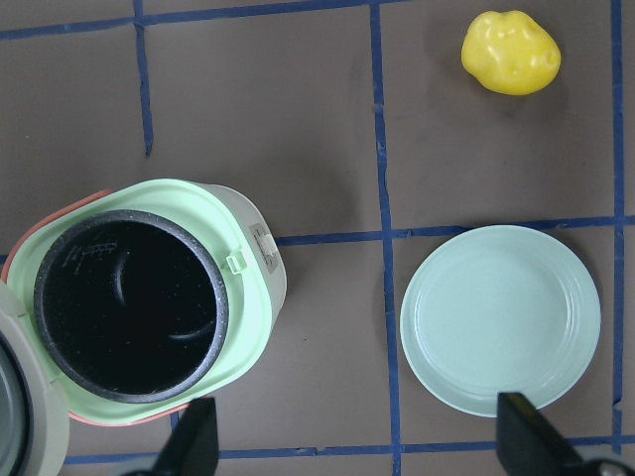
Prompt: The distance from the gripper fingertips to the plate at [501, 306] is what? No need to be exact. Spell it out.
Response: three hundred sixty-five millimetres

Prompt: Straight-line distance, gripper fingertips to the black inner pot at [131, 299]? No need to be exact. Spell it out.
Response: three hundred thirty-one millimetres

